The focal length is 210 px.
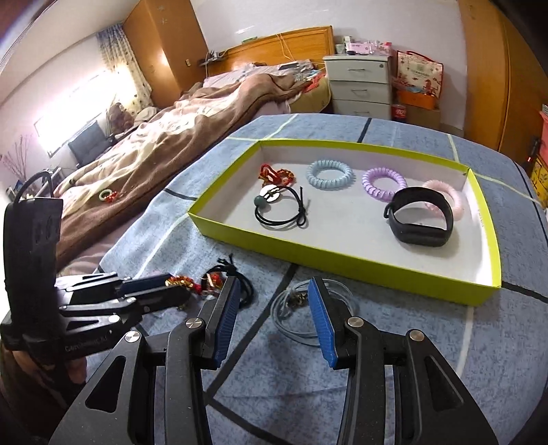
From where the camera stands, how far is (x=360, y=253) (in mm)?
158

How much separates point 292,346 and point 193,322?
0.079 meters

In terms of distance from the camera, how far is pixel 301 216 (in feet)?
0.649

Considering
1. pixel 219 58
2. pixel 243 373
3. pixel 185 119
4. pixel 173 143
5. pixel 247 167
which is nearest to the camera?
pixel 243 373

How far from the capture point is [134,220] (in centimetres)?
45.2

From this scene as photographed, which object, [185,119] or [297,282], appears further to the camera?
[185,119]

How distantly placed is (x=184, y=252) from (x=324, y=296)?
167 millimetres

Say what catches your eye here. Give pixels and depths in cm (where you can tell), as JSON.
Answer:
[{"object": "black band", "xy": [420, 219]}, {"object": "grey wire bangle", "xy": [301, 315]}, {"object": "yellow-green tray", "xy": [343, 260], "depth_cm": 13.1}, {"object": "brown blanket", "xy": [164, 147], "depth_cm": 62.8}, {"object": "white nightstand", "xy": [360, 86], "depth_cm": 96.3}]

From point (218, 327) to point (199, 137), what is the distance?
0.676m

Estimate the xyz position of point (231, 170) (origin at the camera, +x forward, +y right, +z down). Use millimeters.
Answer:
(242, -49, -71)

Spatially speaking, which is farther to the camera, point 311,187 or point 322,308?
point 311,187

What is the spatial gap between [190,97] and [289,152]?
1952mm

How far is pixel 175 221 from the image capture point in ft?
0.796

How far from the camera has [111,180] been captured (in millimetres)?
572

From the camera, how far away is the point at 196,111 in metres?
1.028

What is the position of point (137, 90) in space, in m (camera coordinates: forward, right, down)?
(1.767, -1.666, -1.729)

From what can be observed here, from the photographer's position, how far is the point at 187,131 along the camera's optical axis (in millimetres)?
730

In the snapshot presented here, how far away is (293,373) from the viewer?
4.45 inches
